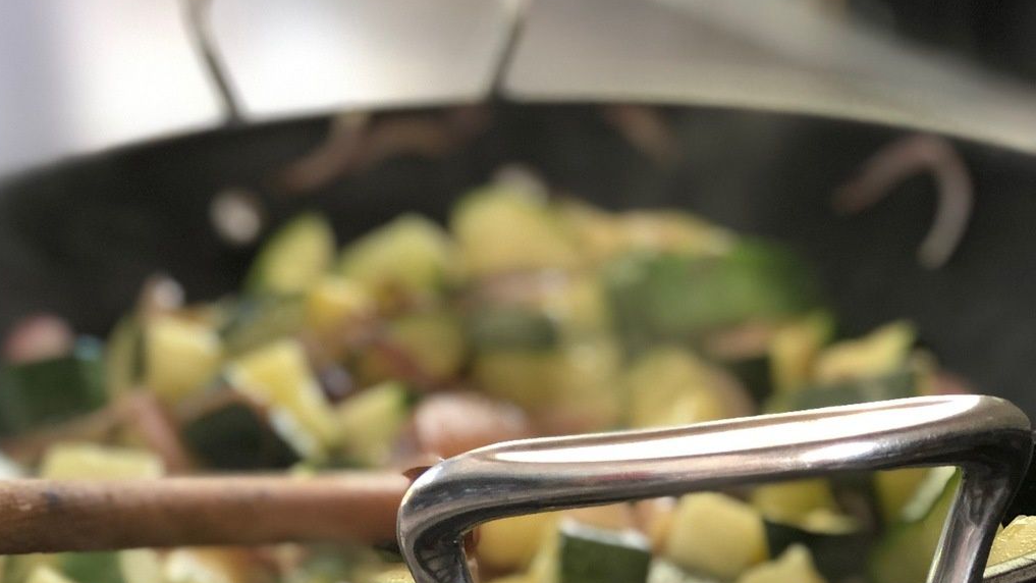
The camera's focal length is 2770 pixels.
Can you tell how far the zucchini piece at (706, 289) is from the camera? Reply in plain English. Relative to the camera, the zucchini piece at (706, 289) sits at a depth of 79.9cm.
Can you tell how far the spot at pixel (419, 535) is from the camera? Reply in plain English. Relative to the camera, the spot at pixel (419, 535) sits at a depth of 51.0cm.
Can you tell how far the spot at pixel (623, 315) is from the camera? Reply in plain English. Relative to the camera, the spot at pixel (623, 315) sits at a depth of 81.2cm.
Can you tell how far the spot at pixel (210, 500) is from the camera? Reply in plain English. Relative to the camera, the spot at pixel (210, 500) sits at a depth of 63.0cm.
